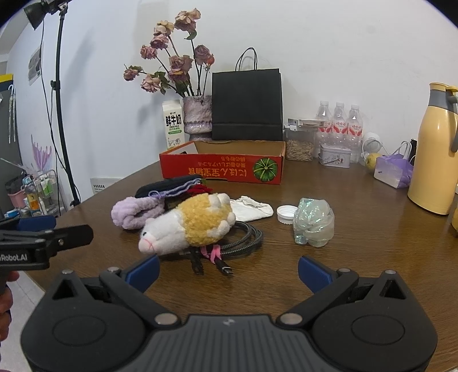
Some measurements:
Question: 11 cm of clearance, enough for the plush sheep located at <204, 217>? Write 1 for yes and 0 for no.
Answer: 1

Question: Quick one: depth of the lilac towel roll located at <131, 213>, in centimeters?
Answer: In this image, the depth of the lilac towel roll located at <131, 213> is roughly 31.6 cm.

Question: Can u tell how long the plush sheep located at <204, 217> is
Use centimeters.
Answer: The longest side of the plush sheep located at <204, 217> is approximately 11.9 cm.

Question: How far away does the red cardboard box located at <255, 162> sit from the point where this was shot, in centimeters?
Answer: Relative to the camera, the red cardboard box located at <255, 162> sits at a depth of 49.2 cm.

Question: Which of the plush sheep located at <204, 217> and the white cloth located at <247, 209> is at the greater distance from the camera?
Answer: Between the plush sheep located at <204, 217> and the white cloth located at <247, 209>, the one lying at greater depth is the white cloth.

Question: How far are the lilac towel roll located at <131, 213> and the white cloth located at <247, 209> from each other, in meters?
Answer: The real-world distance between the lilac towel roll located at <131, 213> and the white cloth located at <247, 209> is approximately 0.195 m.

